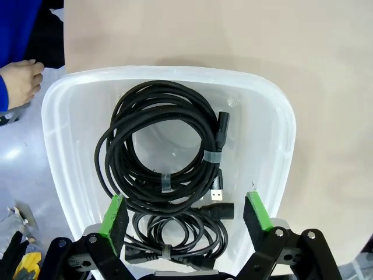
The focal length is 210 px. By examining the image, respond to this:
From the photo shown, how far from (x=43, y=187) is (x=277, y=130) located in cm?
205.9

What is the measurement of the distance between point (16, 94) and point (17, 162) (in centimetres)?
177.5

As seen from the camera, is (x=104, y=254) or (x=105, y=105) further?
(x=105, y=105)

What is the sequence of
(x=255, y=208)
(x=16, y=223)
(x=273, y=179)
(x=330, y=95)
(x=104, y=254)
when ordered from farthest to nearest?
(x=16, y=223) > (x=330, y=95) > (x=273, y=179) > (x=255, y=208) > (x=104, y=254)

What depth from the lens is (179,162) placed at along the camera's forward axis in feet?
0.928

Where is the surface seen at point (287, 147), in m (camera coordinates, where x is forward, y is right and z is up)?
(0.144, 0.076, -0.003)

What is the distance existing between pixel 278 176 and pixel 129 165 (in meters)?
0.158

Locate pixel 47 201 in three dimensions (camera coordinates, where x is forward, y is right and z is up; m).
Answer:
(1.680, -1.327, -0.556)

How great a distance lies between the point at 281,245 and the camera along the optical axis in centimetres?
8.3

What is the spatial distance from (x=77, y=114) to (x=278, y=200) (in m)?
0.205

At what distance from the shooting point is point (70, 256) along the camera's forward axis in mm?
82

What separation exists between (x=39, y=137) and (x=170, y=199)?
163.3cm

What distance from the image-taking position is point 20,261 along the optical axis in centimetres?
178.5

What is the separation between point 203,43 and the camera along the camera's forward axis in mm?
226

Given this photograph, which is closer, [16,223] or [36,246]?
[16,223]

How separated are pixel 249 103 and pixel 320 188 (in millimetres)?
183

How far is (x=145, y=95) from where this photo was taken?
19.6 centimetres

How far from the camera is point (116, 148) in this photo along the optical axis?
205 millimetres

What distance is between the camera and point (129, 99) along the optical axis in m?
0.198

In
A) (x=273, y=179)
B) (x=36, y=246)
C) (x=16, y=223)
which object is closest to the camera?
(x=273, y=179)

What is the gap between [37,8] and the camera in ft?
1.009

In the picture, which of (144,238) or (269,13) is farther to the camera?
(144,238)

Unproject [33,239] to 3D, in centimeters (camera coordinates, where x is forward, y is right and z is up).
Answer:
(201.9, -197.4, -124.5)
